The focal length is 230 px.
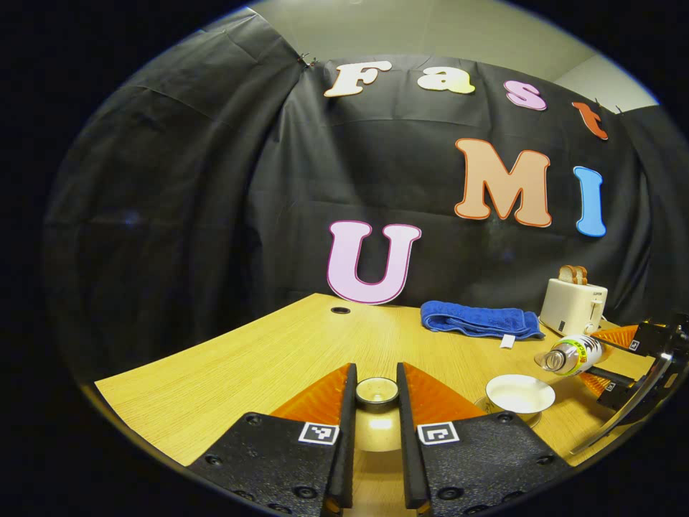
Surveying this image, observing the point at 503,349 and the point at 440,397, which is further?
the point at 503,349

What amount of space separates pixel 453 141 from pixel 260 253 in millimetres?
785

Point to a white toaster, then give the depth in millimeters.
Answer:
(572, 301), 349 millimeters

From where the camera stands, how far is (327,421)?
3.06 inches

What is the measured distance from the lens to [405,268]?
0.705 m

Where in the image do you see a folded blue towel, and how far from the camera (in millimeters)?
(479, 320), 486 millimeters

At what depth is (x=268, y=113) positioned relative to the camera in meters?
0.666

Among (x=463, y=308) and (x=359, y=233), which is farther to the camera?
(x=359, y=233)

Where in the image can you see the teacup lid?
(377,393)

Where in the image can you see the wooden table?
[242,365]

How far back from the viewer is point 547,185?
0.507 meters

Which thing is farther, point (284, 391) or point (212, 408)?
point (284, 391)

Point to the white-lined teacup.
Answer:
[521,393]

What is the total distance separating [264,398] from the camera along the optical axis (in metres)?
0.212

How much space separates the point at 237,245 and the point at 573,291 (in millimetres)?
996

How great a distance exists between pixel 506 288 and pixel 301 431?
2.478ft

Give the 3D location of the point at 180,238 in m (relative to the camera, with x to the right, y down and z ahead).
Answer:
(-0.446, -0.064, 0.503)

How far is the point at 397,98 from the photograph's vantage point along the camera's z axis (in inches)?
26.75

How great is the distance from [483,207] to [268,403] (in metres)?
0.743

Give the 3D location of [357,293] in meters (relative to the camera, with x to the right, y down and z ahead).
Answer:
(0.039, 0.127, 0.730)

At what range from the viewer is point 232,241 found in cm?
66.8

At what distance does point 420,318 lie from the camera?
0.587 m

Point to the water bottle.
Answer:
(575, 352)
